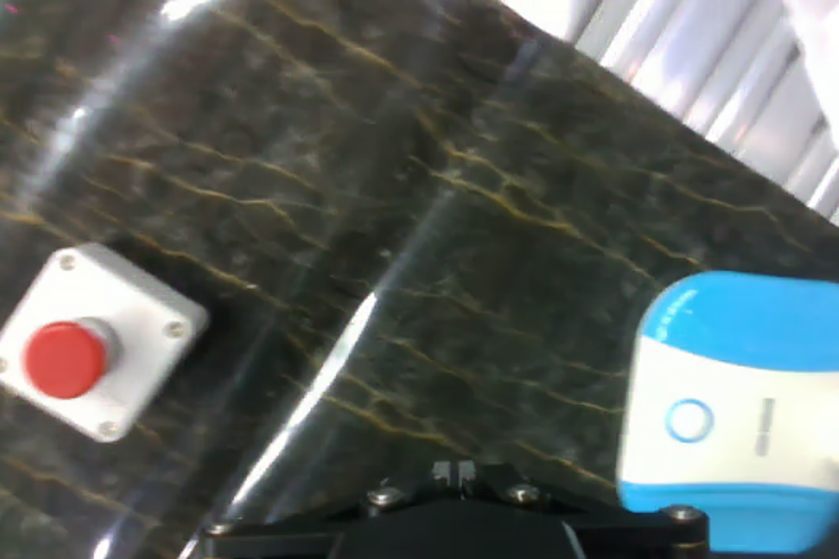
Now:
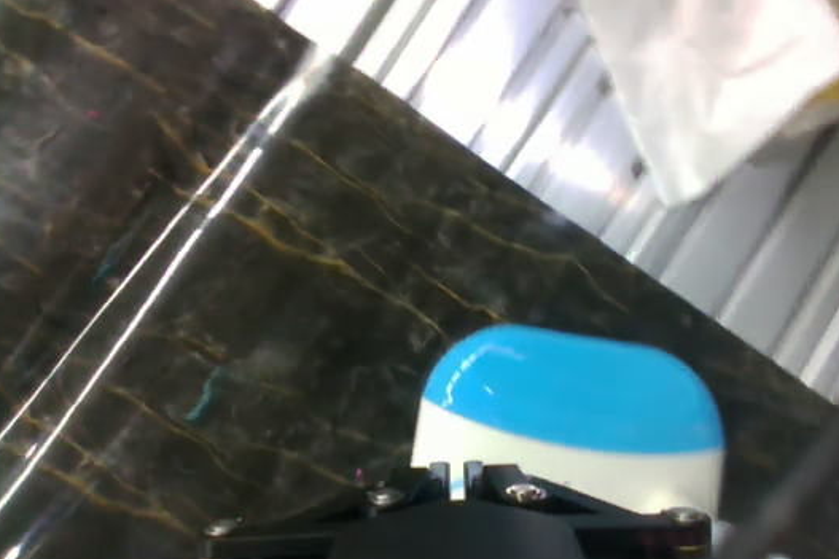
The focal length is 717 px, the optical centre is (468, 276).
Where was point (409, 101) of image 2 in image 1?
[630, 80]
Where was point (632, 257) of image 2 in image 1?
[813, 205]
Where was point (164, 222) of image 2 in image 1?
[425, 200]
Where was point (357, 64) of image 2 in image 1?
[580, 50]
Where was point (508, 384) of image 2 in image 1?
[719, 322]
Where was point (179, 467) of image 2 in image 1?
[451, 398]
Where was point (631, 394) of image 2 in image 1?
[818, 324]
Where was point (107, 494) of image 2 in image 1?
[393, 423]
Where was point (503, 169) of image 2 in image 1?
[704, 134]
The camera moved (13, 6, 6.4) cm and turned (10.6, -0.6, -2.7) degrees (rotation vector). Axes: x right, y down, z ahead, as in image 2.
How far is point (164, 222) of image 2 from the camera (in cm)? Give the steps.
In image 1: (425, 200)
Lens distortion: small
Corrected for the turn = (425, 200) rotated by (-10.6, 0.6, 2.7) degrees = (433, 331)
Parallax in x = 433 - 164 = 269 px
Pixels from centre = 433 - 468 = -35 px
Depth = (focal length × move right - pixels from centre × move ahead) / parallax = (717 × 13 - (-35) × 6.4) / 269 = (9321 - (-224)) / 269 = 9545 / 269 = 35.5 cm
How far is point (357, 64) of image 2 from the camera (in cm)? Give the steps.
In image 1: (580, 50)
Lens distortion: small
Corrected for the turn = (580, 50) rotated by (-10.6, 0.6, 2.7) degrees = (590, 194)
Parallax in x = 590 - 357 = 233 px
Pixels from centre = 590 - 468 = 122 px
Depth = (focal length × move right - pixels from centre × move ahead) / parallax = (717 × 13 - 122 × 6.4) / 233 = (9321 - 780.8) / 233 = 8540.2 / 233 = 36.7 cm
